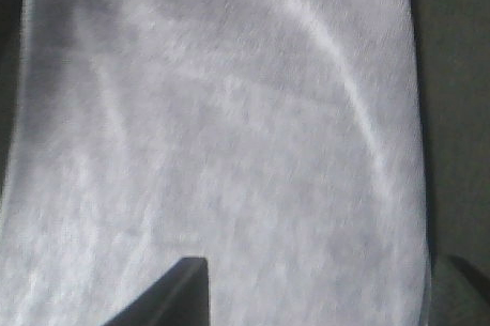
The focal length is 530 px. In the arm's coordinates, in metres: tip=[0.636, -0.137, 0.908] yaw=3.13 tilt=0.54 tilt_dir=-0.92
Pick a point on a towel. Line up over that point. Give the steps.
Towel: at (212, 133)
Where the gripper would land: (423, 234)
Error right in the image ≈ -0.133 m
Error up in the image ≈ 0.058 m
Image right, in the arm's axes = (cos(yaw), sin(yaw)) = (cos(3.13), sin(3.13)) = (-1.000, 0.012)
Image up, in the arm's axes = (-sin(yaw), cos(yaw)) = (-0.012, -1.000)
Move = error right × image right + error up × image up = -0.133 × (-1.000, 0.012) + 0.058 × (-0.012, -1.000) = (0.132, -0.060) m
Goal = tip + move = (0.636, -0.137) + (0.132, -0.060) = (0.768, -0.197) m
Length of the move = √(0.132² + (-0.060)²) = 0.145 m
Lined up before the move (within 0.02 m)? 0.145 ≥ 0.02, so no
